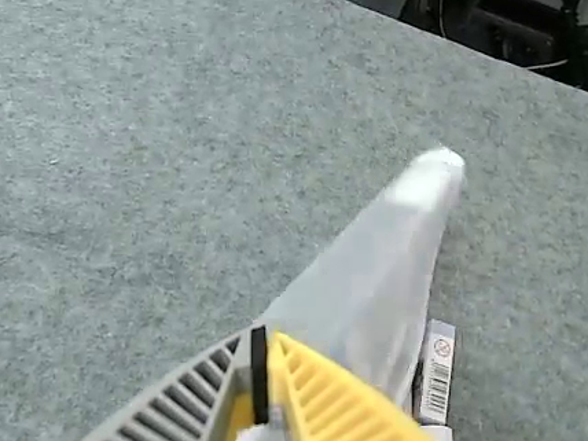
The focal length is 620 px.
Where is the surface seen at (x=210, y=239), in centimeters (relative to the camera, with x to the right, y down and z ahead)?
(-4.8, 1.1, 36.0)

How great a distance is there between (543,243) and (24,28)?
1.202 ft

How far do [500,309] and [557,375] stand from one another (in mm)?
50

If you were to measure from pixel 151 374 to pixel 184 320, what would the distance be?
3.3 cm

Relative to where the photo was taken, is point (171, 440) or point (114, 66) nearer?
point (171, 440)

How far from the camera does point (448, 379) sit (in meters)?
0.343

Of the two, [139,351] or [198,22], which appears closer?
[139,351]

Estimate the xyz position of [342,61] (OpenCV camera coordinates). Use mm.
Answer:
(36, -117, 462)

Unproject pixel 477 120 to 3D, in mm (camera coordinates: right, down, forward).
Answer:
(136, -74, 467)

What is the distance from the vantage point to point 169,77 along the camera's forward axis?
413 millimetres

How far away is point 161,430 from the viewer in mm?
96

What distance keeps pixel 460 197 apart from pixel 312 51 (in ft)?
0.493

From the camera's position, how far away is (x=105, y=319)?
32.2 centimetres

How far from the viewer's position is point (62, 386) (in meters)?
0.300

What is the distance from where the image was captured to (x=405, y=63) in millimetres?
478

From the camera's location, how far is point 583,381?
1.233ft

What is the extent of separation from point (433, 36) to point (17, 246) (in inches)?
13.71

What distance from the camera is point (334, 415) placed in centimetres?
10.4

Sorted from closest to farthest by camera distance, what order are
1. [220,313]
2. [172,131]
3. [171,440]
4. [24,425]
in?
[171,440] → [24,425] → [220,313] → [172,131]

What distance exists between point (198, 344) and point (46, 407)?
7.8 centimetres

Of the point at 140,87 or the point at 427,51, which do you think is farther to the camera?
the point at 427,51

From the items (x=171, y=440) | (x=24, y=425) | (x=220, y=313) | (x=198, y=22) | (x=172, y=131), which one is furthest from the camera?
(x=198, y=22)

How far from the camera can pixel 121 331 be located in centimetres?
32.0
